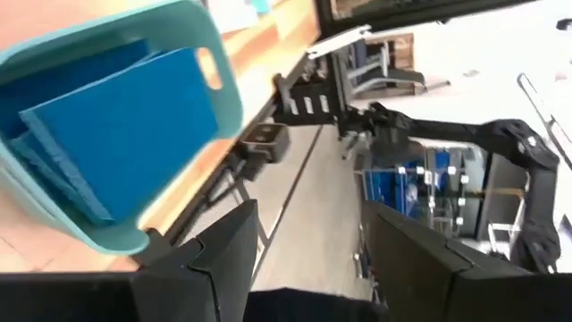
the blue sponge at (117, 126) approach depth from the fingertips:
5.7 centimetres
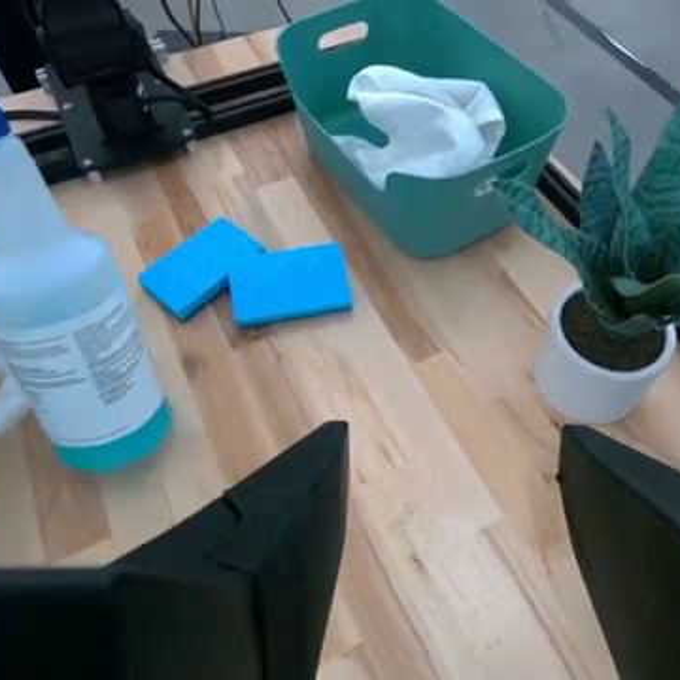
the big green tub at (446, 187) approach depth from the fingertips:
41.9 centimetres
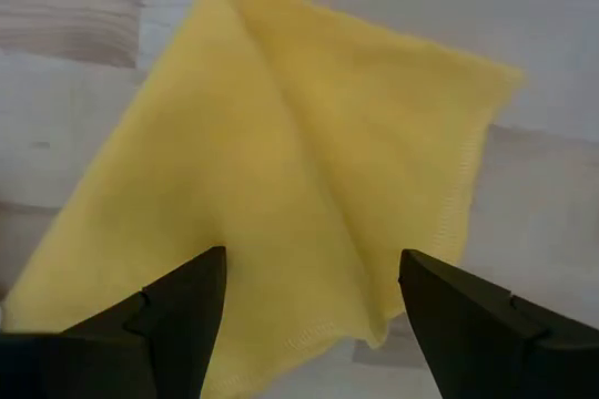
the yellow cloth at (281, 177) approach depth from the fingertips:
1.0 centimetres
